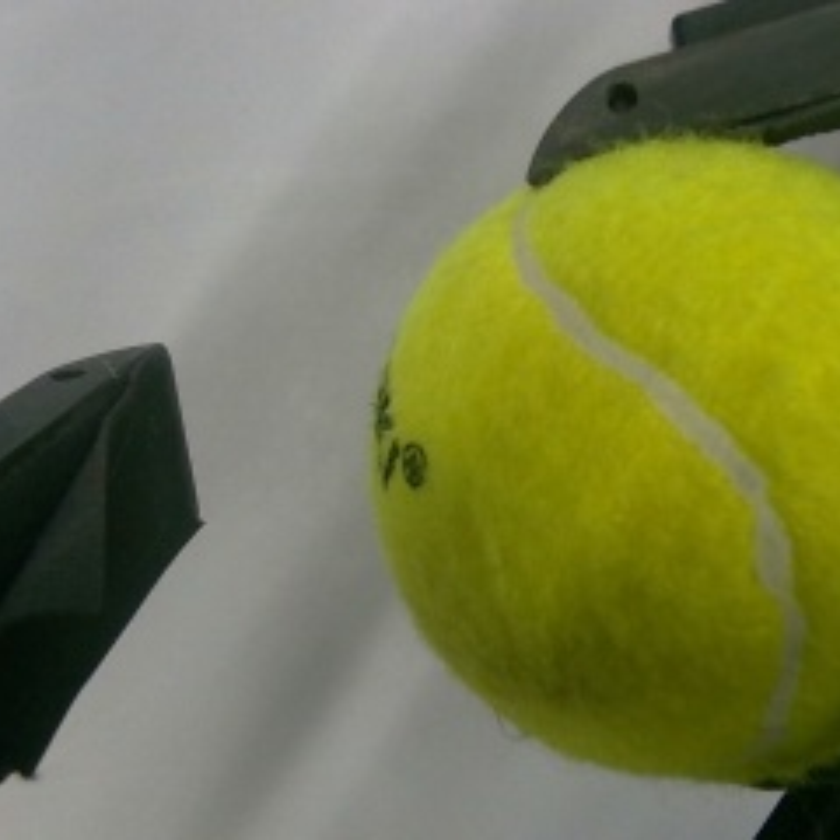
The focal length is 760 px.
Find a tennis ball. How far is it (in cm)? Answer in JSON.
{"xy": [698, 481], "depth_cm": 5.8}
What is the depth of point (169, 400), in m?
0.086
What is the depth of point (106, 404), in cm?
7.4
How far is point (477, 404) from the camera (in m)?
0.066
